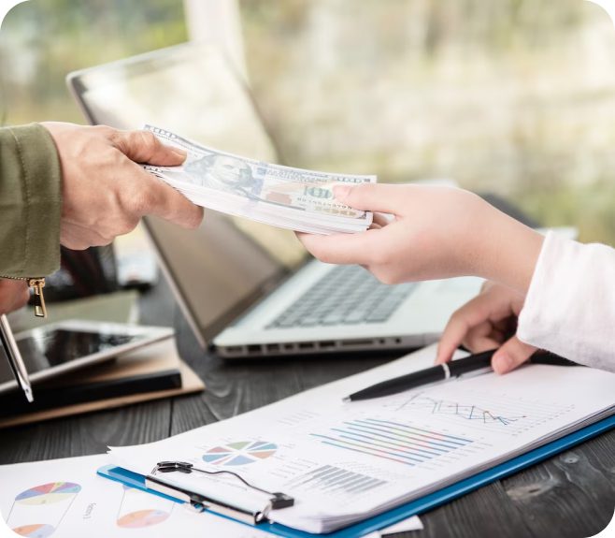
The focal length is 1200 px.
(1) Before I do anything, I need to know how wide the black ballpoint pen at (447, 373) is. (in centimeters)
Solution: 1.0
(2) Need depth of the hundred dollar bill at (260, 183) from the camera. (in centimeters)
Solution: 73.2
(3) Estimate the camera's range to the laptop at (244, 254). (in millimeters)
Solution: 998
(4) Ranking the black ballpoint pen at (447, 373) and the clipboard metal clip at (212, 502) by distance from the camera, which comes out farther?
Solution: black ballpoint pen
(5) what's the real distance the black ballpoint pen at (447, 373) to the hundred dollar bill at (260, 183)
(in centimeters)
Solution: 17.1
